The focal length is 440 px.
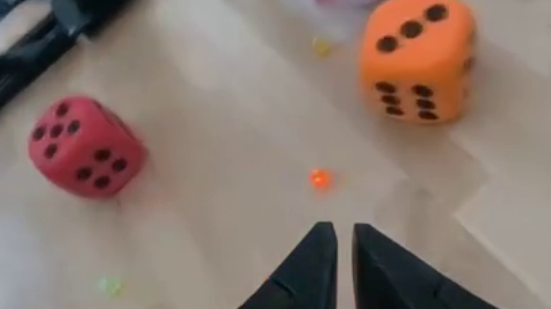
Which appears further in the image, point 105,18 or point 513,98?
point 105,18

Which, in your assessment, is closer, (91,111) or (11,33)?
(91,111)

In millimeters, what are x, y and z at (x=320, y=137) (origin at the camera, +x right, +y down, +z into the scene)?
(44, -16, 417)

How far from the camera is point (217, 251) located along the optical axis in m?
0.410

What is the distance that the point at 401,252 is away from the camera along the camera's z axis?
0.279 feet

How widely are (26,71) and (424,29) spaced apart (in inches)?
21.91

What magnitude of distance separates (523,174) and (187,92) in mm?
358

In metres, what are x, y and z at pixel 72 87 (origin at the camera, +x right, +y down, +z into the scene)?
(-0.270, -0.090, 0.610)

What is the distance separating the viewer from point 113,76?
1.921ft

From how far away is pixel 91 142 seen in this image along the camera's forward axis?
1.447ft

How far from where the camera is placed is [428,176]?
35.8 cm

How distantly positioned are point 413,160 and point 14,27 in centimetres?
67.5

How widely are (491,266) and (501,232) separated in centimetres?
2.7

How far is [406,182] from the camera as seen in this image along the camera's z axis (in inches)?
14.34

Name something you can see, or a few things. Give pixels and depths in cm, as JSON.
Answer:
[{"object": "orange bead", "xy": [319, 179], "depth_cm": 39.1}]

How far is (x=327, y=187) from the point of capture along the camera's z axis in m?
0.392

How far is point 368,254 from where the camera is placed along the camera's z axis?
0.086 metres

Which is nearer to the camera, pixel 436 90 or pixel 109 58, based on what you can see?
pixel 436 90
